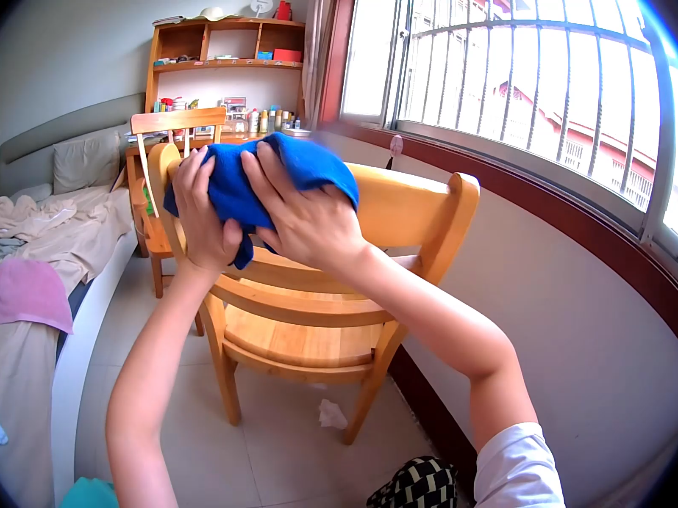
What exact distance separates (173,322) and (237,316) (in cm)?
39.0

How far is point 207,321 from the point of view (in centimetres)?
50.0

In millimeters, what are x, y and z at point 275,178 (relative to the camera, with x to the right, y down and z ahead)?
(-57, -68, 223)

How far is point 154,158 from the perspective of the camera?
0.838ft

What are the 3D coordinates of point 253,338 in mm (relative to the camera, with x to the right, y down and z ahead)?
(-197, 195, 562)

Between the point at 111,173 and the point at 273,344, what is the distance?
5.806ft

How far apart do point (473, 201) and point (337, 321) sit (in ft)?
0.97

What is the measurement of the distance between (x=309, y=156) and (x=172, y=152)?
21.1 centimetres

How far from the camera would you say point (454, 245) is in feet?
1.00

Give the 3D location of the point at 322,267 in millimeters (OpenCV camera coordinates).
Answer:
(-17, 13, 264)

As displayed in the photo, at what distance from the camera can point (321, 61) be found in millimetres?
1412

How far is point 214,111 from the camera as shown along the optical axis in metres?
1.11

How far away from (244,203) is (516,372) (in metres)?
0.36

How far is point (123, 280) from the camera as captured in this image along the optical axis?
3.491ft

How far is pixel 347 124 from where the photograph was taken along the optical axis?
1.44 metres

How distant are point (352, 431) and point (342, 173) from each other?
74.6 centimetres

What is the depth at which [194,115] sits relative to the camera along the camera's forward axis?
105.3 centimetres

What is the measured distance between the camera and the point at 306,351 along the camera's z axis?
560 mm
